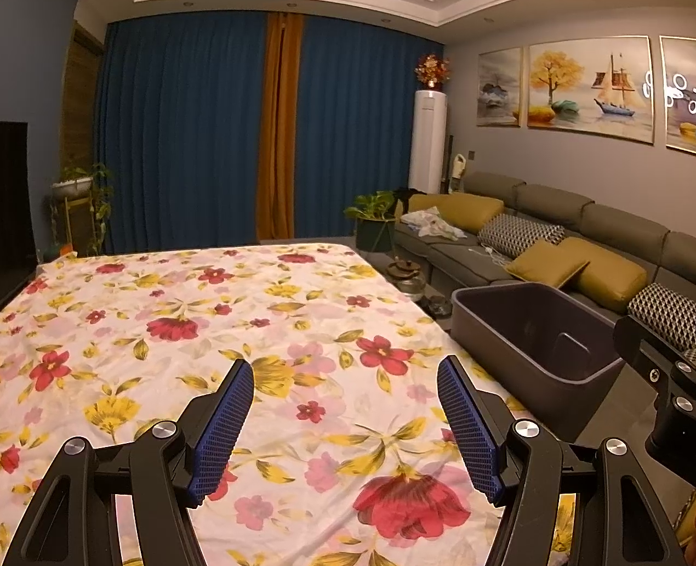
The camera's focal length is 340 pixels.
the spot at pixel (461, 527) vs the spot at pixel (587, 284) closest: the spot at pixel (461, 527)
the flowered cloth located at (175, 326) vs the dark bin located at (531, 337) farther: the dark bin
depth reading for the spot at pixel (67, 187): 5 feet
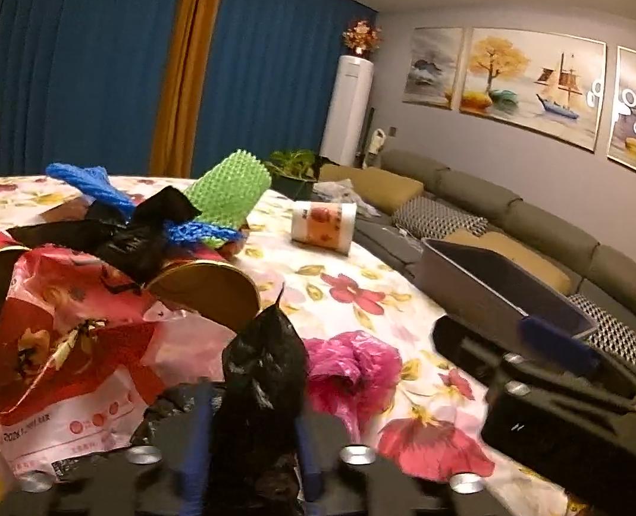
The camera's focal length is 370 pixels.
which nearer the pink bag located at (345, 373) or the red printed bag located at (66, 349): the red printed bag
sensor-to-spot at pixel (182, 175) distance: 10 feet
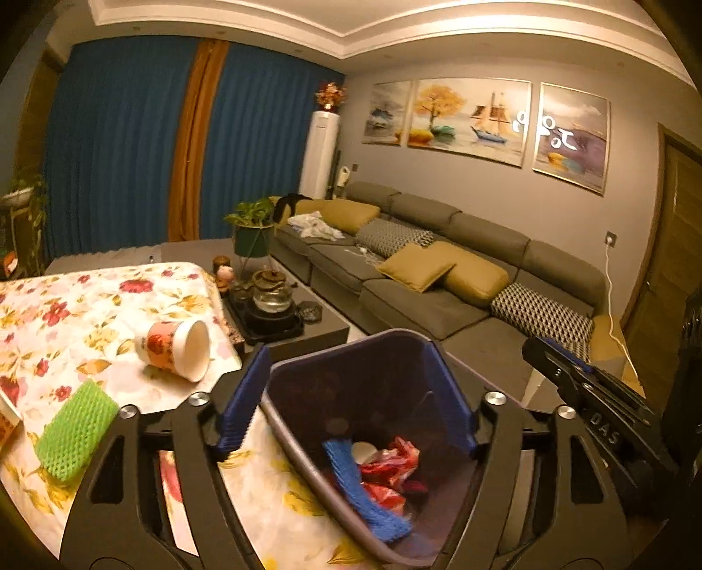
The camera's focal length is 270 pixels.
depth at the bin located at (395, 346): 1 foot
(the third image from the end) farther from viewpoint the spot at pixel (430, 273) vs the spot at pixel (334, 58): the spot at pixel (334, 58)
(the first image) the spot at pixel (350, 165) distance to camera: 11 feet
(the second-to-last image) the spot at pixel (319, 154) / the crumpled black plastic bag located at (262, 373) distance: 12 feet
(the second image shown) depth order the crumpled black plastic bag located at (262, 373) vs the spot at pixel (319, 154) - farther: the spot at pixel (319, 154)
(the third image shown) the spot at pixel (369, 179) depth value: 9 feet
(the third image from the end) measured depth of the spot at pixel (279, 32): 8 feet
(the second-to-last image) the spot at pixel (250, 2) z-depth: 9 feet
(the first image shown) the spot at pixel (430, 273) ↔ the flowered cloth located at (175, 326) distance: 7 feet
